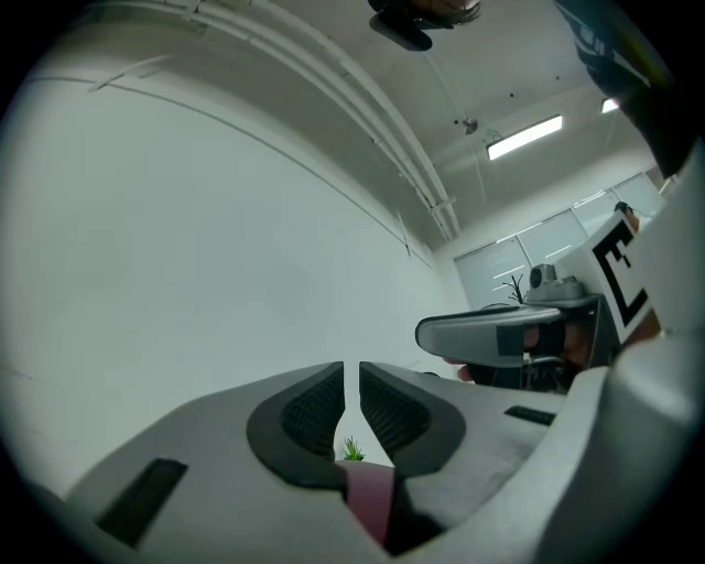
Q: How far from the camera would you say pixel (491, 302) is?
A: 76.6in
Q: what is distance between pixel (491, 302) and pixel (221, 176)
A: 116.8in
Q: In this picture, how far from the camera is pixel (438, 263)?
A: 98.4in
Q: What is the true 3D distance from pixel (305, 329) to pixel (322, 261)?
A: 11.7in
